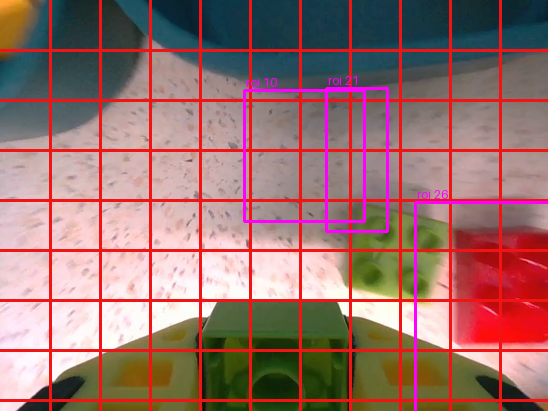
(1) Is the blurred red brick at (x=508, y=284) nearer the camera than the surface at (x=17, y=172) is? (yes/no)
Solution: yes
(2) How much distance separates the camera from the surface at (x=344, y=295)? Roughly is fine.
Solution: 0.15 m
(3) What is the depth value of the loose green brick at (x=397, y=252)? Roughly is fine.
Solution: 0.13 m
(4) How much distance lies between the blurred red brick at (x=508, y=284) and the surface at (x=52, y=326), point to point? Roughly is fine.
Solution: 0.19 m
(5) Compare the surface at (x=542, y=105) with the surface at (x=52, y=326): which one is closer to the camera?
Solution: the surface at (x=542, y=105)
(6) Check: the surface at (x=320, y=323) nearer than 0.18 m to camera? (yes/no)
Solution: yes
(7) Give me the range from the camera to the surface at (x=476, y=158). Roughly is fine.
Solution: 0.14 m
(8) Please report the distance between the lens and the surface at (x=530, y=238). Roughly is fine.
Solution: 0.13 m
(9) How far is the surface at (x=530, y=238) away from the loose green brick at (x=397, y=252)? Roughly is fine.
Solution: 0.05 m
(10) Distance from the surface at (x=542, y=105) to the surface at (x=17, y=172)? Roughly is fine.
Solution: 0.22 m
